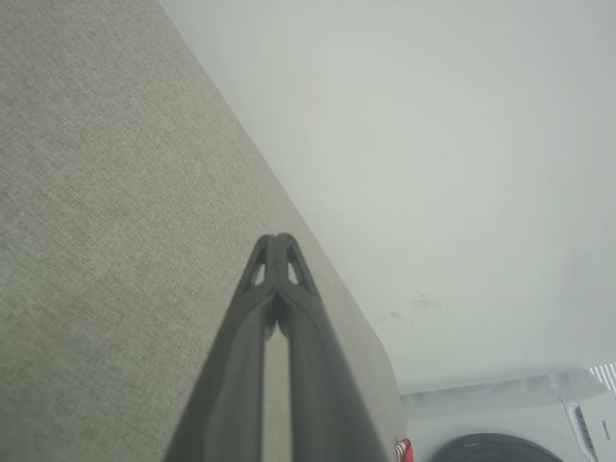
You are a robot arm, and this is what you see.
Tell me if pixel (12, 421) is beyond 90 mm from the camera. True or false?
True
What's the distance to pixel (258, 20) from the camera position? Report lengths in mm.
487 mm
From the camera's point of view, which is nearer: pixel (427, 364) or pixel (51, 371)?
Pixel (51, 371)
Which is the more distant of pixel (507, 24) and pixel (55, 363)?
Pixel (507, 24)
Can you tell how far pixel (169, 107) is from the camera? Report lengths in mm.
263 mm
